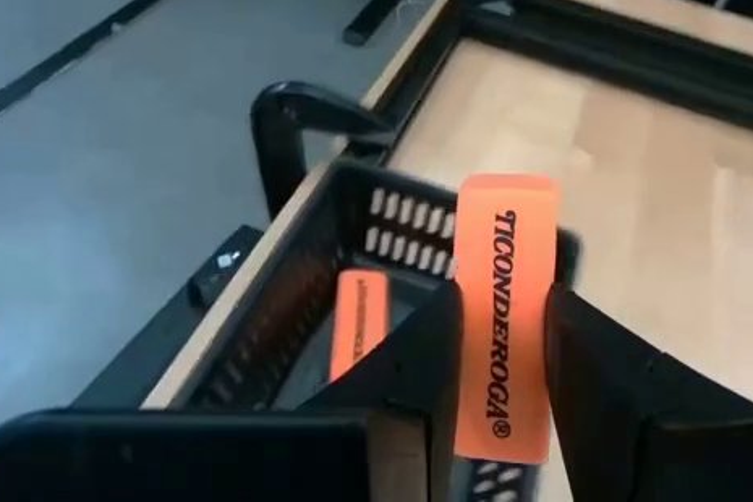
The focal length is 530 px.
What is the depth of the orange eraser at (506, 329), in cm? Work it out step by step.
Real size ≈ 5.6 cm
Edge pixels: (506, 174), (506, 462)
Size in pixels = 462 - 174 = 288 px
Depth = focal length × real size / size in pixels = 530 × 5.6 / 288 = 10.3 cm
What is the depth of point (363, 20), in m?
1.861
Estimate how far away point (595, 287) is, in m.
0.276
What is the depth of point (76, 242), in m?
1.236
